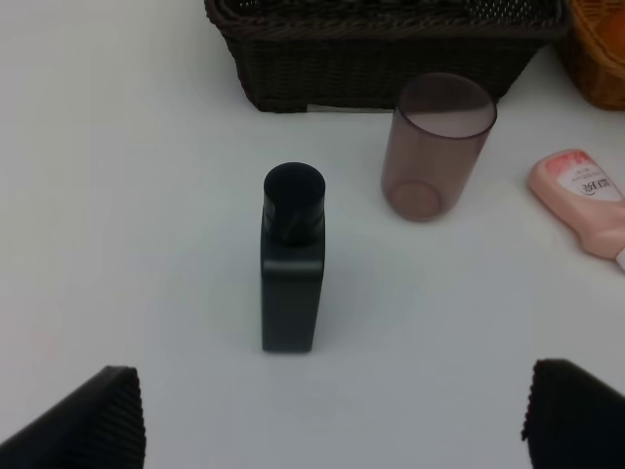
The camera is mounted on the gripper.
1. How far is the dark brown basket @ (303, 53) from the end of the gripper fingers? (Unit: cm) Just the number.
38
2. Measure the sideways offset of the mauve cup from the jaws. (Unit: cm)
right: 9
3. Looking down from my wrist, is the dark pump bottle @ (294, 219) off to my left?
Yes.
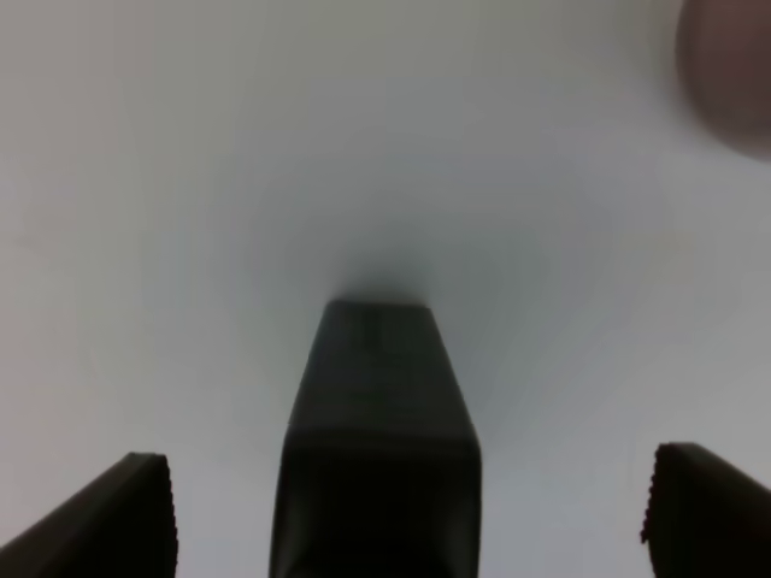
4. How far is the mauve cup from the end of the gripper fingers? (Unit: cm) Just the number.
11
